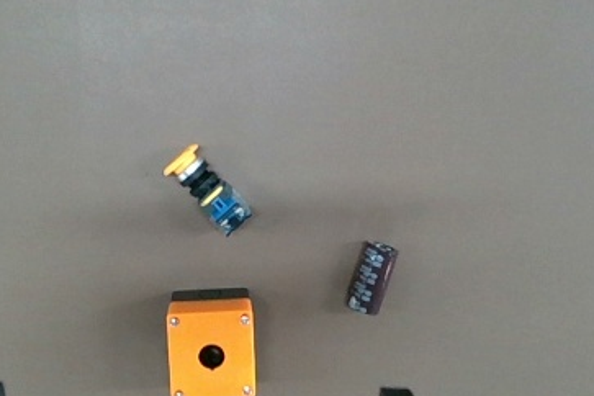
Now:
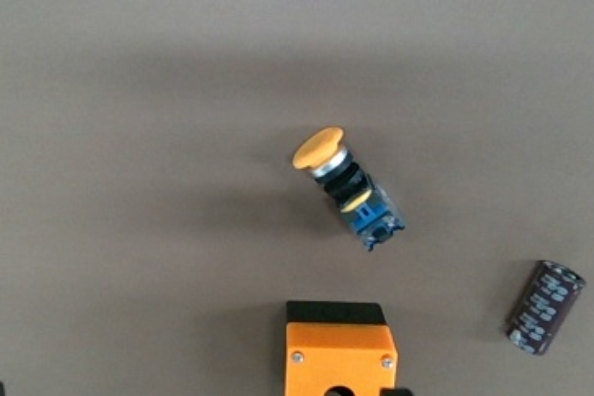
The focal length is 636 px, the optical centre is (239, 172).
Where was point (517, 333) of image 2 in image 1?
[353, 298]
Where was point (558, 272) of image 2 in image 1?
[377, 246]
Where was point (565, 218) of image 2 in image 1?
[377, 205]
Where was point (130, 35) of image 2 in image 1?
[35, 85]
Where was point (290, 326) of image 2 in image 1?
[171, 304]
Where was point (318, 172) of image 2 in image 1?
[181, 177]
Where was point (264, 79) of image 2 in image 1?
[138, 112]
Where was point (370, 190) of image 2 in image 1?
[222, 187]
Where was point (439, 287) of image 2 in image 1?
[290, 269]
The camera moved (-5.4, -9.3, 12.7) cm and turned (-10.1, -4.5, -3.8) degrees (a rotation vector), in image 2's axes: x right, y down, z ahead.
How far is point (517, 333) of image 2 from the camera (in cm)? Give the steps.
Match in image 1: (353, 298)
Lens distortion: small
With the camera's turn undone = (353, 298) rotated by (10.1, 4.5, 3.8) degrees = (398, 194)
Disparity in y = 194 - 333 = -139 px
Pixels from centre = 194 - 172 = 22 px
Depth = (focal length * move down - pixels from centre * move ahead) / disparity = (636 * (-9.3) - 22 * 12.7) / (-139) = (-5914.8 - 279.4) / (-139) = -6194.2 / (-139) = 44.6 cm
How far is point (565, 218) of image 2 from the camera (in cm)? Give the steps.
Match in image 1: (377, 205)
Lens distortion: small
With the camera's turn undone = (377, 205) rotated by (10.1, 4.5, 3.8) degrees = (432, 103)
Disparity in x = 432 - 565 = -133 px
Pixels from centre = 432 - 239 = 193 px
Depth = (focal length * move right - pixels from centre * move ahead) / disparity = (636 * (-5.4) - 193 * 12.7) / (-133) = (-3434.4 - 2451.1) / (-133) = -5885.5 / (-133) = 44.3 cm
